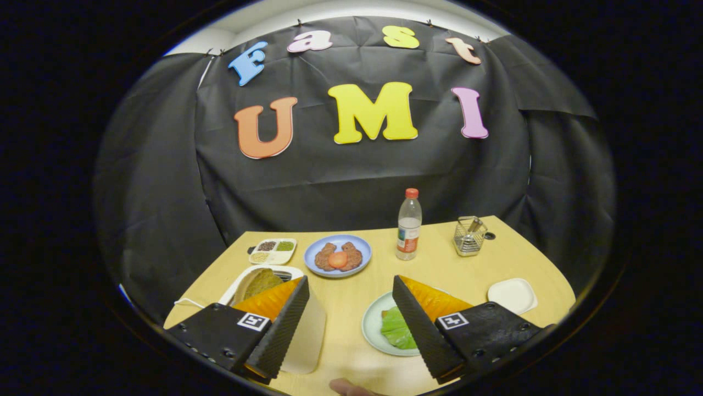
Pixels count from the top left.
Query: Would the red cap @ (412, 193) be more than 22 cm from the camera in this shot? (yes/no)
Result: Yes
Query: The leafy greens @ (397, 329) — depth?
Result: The camera sees the leafy greens @ (397, 329) at a depth of 22.7 cm.
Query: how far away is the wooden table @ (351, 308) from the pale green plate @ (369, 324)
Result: The real-world distance between the pale green plate @ (369, 324) and the wooden table @ (351, 308) is approximately 7.1 cm.
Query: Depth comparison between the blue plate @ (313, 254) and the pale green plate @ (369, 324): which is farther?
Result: Of the pair the blue plate @ (313, 254) and the pale green plate @ (369, 324), the one farther out is the blue plate.
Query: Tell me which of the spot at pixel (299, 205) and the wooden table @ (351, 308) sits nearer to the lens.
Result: Between the spot at pixel (299, 205) and the wooden table @ (351, 308), the one more in the foreground is the wooden table @ (351, 308).
